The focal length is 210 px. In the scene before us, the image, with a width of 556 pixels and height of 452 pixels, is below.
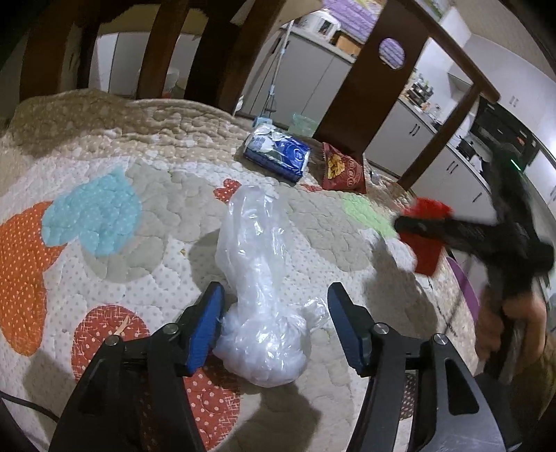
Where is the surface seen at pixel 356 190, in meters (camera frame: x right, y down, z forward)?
(0.122, -0.062, 0.307)

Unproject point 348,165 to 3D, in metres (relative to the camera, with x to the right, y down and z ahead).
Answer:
(0.102, -0.092, 0.280)

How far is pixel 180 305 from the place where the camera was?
0.340ft

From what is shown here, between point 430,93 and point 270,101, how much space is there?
226.7 centimetres

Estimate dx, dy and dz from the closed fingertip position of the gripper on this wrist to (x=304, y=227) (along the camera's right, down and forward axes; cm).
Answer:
(2.7, -3.8, 6.7)

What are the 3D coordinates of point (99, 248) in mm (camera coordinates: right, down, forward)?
(-110, 11, 99)

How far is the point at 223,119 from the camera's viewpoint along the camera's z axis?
0.224 metres

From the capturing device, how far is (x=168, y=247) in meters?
0.122

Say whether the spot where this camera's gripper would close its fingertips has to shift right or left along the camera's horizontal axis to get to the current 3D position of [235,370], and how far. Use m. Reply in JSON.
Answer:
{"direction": "left", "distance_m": 0.018}

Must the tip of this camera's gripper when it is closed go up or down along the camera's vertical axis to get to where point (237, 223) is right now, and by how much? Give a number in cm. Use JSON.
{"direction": "up", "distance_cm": 3.9}

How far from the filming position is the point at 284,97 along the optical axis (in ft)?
4.212

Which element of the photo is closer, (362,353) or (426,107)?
(362,353)

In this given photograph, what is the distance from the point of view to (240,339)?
0.263 feet

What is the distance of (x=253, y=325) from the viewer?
0.085 metres

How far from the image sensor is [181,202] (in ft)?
0.504

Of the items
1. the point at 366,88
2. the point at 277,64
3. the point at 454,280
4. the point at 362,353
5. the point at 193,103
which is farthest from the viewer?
the point at 277,64

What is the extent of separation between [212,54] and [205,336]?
0.274 metres

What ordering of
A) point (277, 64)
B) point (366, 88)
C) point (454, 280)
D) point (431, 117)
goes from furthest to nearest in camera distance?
point (431, 117) → point (277, 64) → point (454, 280) → point (366, 88)

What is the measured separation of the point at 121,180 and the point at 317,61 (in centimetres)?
149.6

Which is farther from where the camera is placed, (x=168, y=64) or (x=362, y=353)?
(x=168, y=64)

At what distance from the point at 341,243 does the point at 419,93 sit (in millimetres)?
2688

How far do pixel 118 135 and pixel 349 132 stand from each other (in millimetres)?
303

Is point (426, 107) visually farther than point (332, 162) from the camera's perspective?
Yes

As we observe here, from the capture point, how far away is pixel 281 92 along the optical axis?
1.248m

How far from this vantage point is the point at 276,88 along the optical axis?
1217 mm

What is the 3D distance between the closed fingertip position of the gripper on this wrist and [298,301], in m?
0.024

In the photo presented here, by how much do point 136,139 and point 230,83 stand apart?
12.3 cm
